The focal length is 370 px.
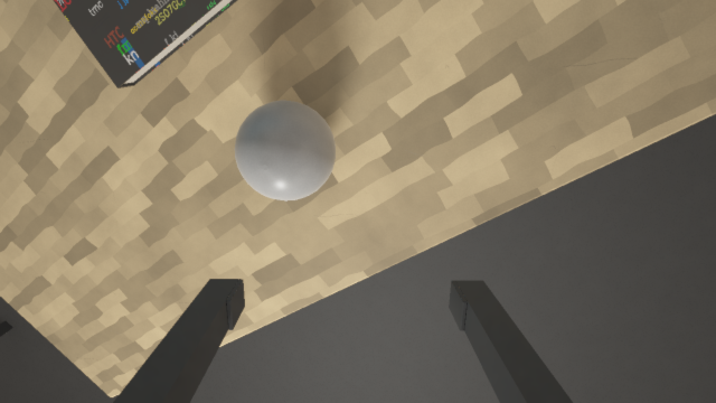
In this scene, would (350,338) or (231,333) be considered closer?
(231,333)

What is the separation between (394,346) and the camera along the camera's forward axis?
158.3 centimetres

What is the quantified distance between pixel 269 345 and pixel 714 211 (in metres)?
1.754

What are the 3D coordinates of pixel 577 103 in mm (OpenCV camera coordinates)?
(137, -61, 229)

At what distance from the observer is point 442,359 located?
1556 mm

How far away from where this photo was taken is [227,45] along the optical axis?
0.261 metres

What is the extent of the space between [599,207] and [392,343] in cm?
95.0

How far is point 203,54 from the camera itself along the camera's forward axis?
0.267m

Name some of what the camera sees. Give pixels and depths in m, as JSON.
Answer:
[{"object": "ball", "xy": [285, 150], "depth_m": 0.215}]

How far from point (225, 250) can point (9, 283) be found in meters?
0.309

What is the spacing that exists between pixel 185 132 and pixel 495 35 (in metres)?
0.240

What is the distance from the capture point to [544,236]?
4.055 feet

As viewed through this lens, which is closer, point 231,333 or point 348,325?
point 231,333

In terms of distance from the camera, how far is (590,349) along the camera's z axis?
1.379 m

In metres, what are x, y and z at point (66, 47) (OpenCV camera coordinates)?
(-0.230, -0.121, 0.289)

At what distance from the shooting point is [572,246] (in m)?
1.230

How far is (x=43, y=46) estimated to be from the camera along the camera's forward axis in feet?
0.962

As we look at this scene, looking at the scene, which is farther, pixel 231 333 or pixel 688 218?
pixel 688 218
